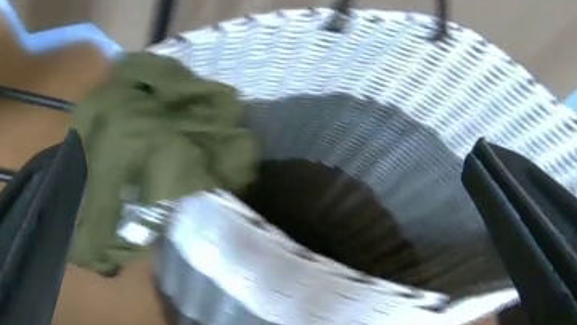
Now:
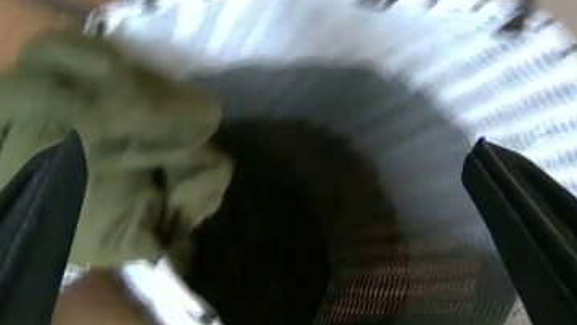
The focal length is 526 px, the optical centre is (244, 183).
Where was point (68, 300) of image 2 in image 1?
out of view
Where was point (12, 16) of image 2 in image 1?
[45, 127]
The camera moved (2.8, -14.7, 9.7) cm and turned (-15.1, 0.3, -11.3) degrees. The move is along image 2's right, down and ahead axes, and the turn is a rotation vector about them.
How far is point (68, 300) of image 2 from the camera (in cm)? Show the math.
In image 1: out of view, so can't triangulate
Estimated depth ≈ 66.4 cm
